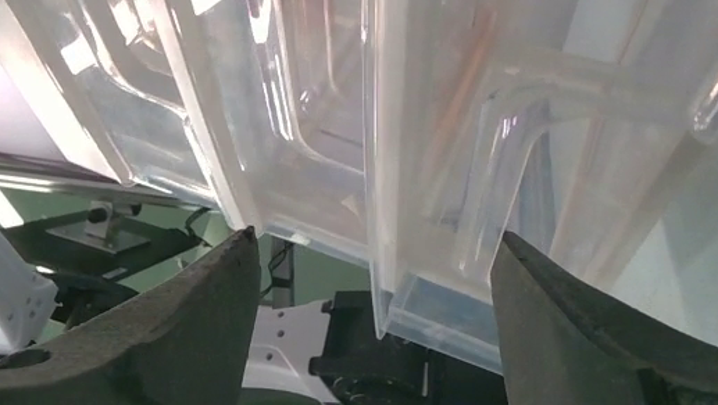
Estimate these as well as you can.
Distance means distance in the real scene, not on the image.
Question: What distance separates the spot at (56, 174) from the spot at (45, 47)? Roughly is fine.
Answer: roughly 30 inches

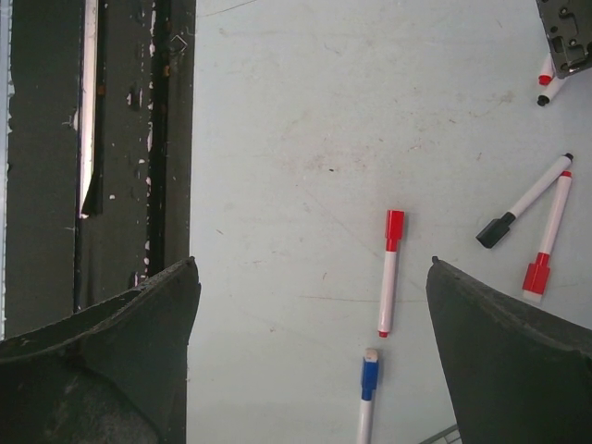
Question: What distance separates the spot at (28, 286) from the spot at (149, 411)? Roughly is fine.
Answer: roughly 12 inches

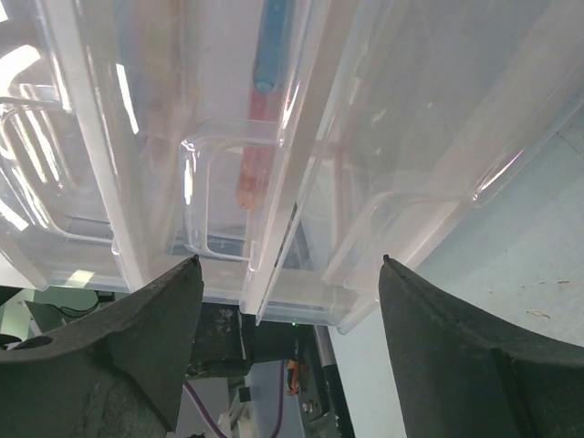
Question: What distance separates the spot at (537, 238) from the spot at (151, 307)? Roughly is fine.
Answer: roughly 6 inches

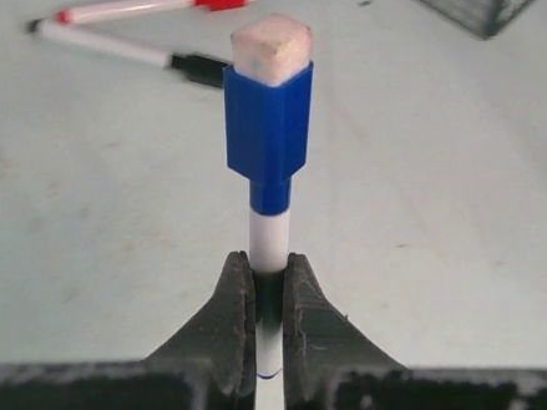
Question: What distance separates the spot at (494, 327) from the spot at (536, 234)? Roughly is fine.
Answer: roughly 3 inches

